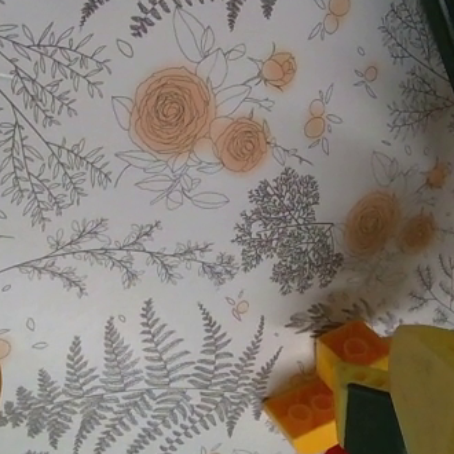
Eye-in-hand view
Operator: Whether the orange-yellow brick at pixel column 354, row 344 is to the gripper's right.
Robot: Yes.
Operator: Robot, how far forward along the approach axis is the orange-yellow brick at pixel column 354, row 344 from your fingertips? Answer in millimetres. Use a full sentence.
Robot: The fingertips would draw even with the orange-yellow brick at pixel column 354, row 344 after a forward move of 159mm.
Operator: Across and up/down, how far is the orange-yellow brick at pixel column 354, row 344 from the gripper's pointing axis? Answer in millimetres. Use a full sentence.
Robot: It's 95mm to the right and 158mm down in the gripper's frame.
